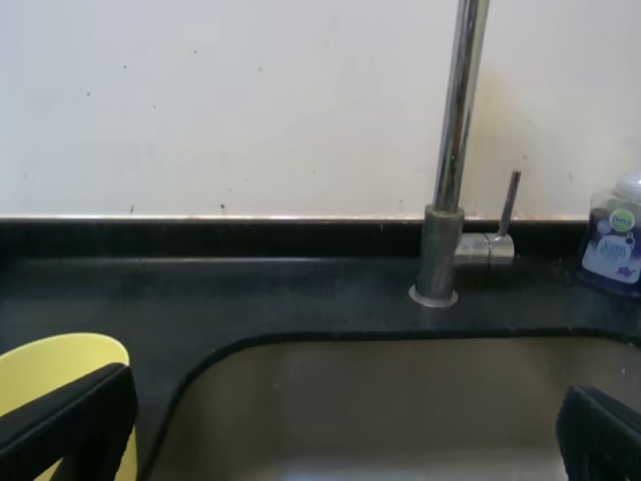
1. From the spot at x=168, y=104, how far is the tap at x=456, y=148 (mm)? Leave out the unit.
252
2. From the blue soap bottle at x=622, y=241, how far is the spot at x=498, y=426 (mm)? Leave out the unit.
205
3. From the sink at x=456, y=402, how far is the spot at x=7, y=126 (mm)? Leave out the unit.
451
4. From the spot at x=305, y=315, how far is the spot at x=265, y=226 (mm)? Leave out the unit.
111
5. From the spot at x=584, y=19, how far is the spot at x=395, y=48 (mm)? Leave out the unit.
169
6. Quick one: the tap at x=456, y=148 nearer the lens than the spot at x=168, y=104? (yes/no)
yes
